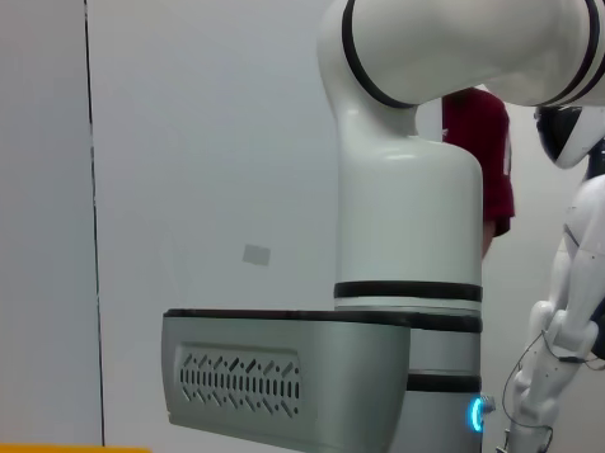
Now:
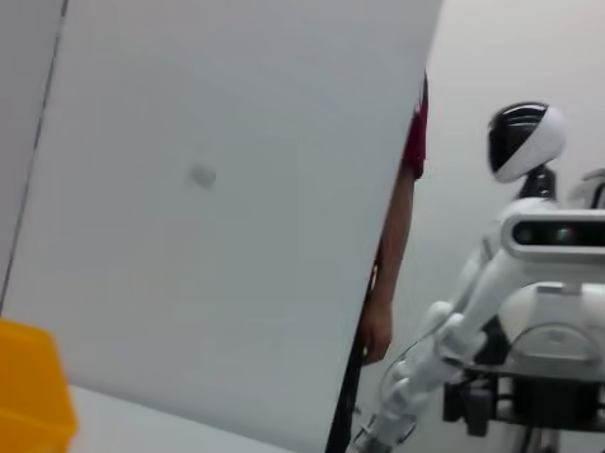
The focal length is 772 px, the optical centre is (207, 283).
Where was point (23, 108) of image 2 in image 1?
[78, 239]
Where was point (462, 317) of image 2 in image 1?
[566, 313]
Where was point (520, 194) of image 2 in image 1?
[588, 175]
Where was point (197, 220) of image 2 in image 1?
[263, 297]
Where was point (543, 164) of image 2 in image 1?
[602, 139]
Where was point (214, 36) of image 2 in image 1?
[233, 124]
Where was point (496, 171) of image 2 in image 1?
[556, 159]
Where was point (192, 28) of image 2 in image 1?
[211, 123]
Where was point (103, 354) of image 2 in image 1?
[209, 448]
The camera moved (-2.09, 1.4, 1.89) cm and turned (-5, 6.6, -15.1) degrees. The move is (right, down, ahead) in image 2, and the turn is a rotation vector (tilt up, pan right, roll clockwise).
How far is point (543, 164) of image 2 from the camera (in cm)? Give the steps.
Match in image 1: (602, 139)
Lens distortion: small
With the camera's turn undone = (602, 139) rotated by (5, -6.6, 15.1) degrees = (532, 172)
Parallax in x = 532 - 543 = -11 px
Pixels from centre = 532 - 207 = 325 px
Depth = (focal length * move right - pixels from centre * move ahead) / parallax = (772 * (-2.09) - 325 * 1.89) / (-11) = (-1613.48 - 614.25) / (-11) = -2227.73 / (-11) = 202.5 cm
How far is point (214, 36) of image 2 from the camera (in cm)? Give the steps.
Match in image 1: (233, 124)
Lens distortion: small
With the camera's turn undone = (233, 124) rotated by (5, -6.6, 15.1) degrees = (195, 54)
Parallax in x = 195 - 214 = -19 px
Pixels from centre = 195 - 207 = -12 px
Depth = (focal length * move right - pixels from centre * move ahead) / parallax = (772 * (-2.09) - (-12) * 1.89) / (-19) = (-1613.48 - (-22.68)) / (-19) = -1590.8 / (-19) = 83.7 cm
